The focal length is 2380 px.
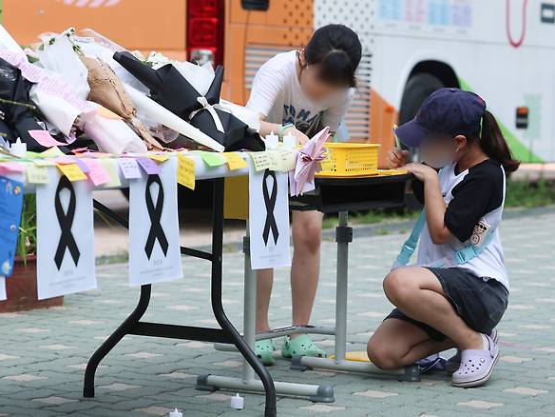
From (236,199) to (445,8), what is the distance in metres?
13.4

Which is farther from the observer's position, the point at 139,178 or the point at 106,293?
the point at 106,293

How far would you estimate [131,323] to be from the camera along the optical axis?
9.14 m

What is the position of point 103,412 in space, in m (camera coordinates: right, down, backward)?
(-0.63, 0.73, -8.53)

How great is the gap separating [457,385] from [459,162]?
0.93 m

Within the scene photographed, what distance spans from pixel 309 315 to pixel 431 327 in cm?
102

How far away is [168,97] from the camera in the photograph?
331 inches

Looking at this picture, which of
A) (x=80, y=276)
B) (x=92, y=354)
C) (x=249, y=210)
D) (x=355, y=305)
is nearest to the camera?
(x=80, y=276)

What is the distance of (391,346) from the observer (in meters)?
9.58

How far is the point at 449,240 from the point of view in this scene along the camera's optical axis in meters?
9.46

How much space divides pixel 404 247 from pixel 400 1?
11670 mm

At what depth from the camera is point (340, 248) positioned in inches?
389

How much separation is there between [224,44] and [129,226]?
35.0ft

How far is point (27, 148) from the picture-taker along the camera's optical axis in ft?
23.5

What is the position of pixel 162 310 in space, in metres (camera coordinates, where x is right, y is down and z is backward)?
(-0.62, 0.55, -12.78)

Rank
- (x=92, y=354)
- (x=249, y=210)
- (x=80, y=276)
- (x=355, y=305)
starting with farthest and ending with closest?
(x=355, y=305) → (x=92, y=354) → (x=249, y=210) → (x=80, y=276)

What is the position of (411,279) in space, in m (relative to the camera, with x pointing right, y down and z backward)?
(0.53, 0.28, -9.34)

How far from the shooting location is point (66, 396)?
9.02m

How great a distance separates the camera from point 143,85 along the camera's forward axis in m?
8.51

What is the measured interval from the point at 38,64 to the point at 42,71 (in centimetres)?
35

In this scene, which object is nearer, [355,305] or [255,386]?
[255,386]

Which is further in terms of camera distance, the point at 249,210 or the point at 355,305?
the point at 355,305

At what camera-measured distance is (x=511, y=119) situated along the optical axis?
2443cm
